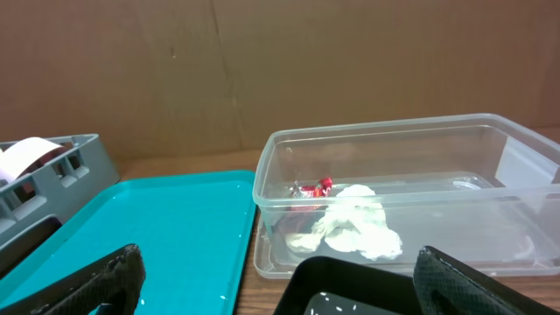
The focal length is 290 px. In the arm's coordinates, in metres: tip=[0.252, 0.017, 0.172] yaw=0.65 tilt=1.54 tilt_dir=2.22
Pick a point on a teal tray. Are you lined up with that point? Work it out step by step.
Teal tray: at (184, 214)
Spot straight below the gripper: below the picture
Offset right in the picture ≈ -0.173 m
Offset up in the picture ≈ 0.290 m
Picture right, in the arm's axes = (cos(yaw), sin(yaw)) = (cos(0.65), sin(0.65)) = (0.796, 0.605)
Picture up, in the arm's axes = (-sin(yaw), cos(yaw)) = (-0.605, 0.796)
Move = offset right * picture right + offset up * picture up = -0.173 * (0.796, 0.605) + 0.290 * (-0.605, 0.796) = (-0.313, 0.126) m
Target = tip + move = (0.252, 0.017) + (-0.313, 0.126) = (-0.061, 0.143) m
Length of the move = sqrt((-0.313)^2 + 0.126^2) = 0.337 m
Lined up (within 0.02 m)? 0.337 >= 0.02, so no
